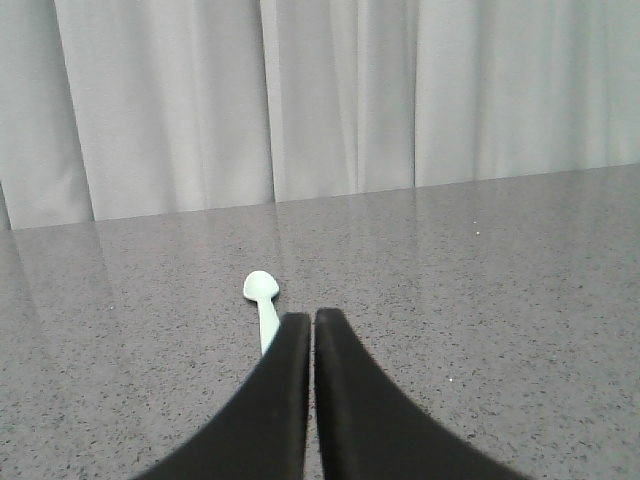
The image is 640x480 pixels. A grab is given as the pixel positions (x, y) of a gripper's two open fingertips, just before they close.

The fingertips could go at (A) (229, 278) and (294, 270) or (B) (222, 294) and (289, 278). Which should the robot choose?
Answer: B

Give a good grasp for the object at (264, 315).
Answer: [[236, 310], [288, 305]]

